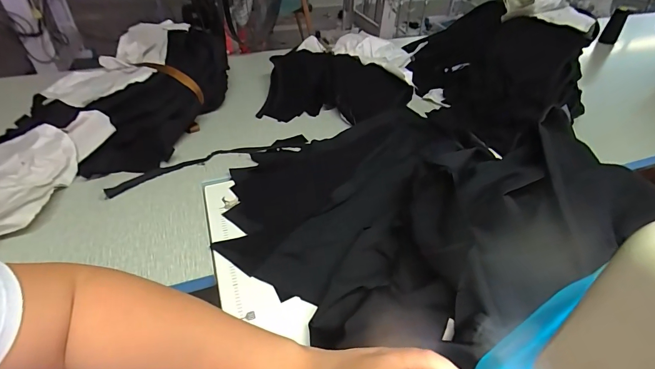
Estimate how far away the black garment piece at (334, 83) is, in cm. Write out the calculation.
Endpoints: (269, 85), (413, 91)
Physical size ≈ 33.8 cm
Size in the image = sqrt((413 - 269)^2 + (91 - 85)^2) = 144 px
Focal length ≈ 350 px
Distance from the camera = focal length * physical size / size in the image = 350 * 33.8 / 144 = 82.2 cm
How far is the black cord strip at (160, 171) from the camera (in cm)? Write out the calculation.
Endpoints: (103, 191), (304, 137)
Physical size ≈ 39.5 cm
Size in the image = sqrt((304 - 103)^2 + (191 - 137)^2) = 208 px
Distance from the camera = focal length * physical size / size in the image = 350 * 39.5 / 208 = 66.5 cm
